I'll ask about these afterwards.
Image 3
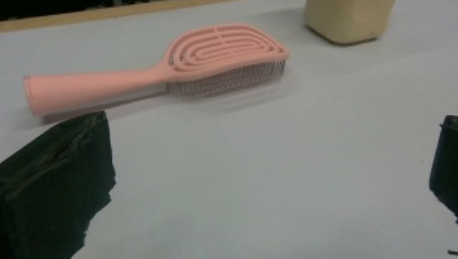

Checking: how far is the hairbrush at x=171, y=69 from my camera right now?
27.7 cm
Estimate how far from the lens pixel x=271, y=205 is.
20.2 cm
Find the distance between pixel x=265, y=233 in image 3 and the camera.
18.8 cm
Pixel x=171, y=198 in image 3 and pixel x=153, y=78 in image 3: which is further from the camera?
Pixel x=153, y=78 in image 3
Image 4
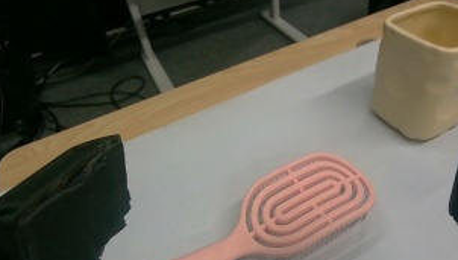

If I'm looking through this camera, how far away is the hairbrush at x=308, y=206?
25.9 cm
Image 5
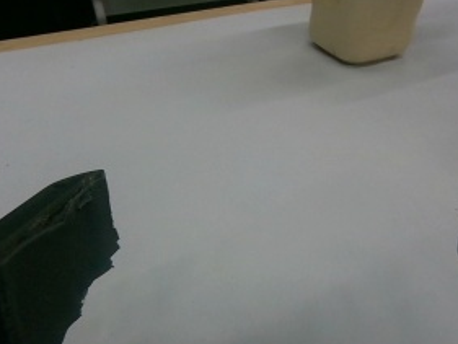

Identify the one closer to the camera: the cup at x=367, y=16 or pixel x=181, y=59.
The cup at x=367, y=16
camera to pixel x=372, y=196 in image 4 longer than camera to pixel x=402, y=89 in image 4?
No
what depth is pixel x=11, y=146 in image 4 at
137.6 cm
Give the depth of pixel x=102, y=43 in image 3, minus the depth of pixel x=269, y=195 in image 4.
9.6 cm
